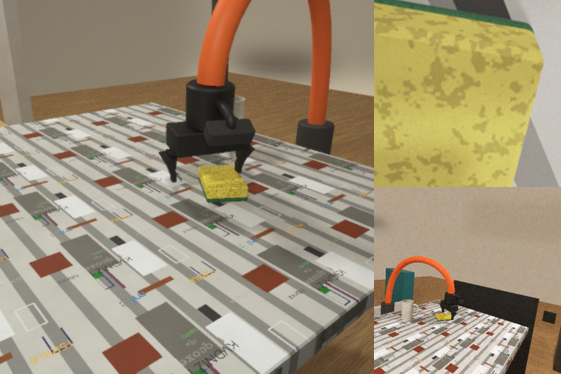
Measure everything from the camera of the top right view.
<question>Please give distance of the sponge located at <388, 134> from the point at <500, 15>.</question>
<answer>1.7 inches</answer>
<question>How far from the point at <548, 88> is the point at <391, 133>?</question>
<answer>1.9 inches</answer>
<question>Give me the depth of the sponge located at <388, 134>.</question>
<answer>4.1 inches</answer>
